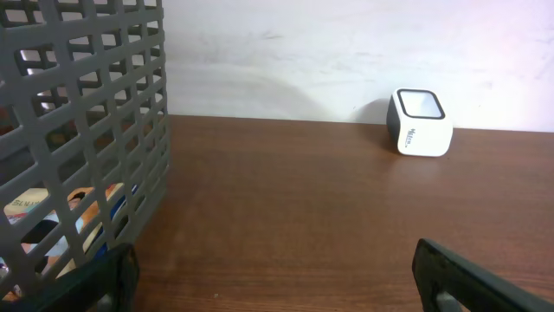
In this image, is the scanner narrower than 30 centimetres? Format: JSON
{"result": true}
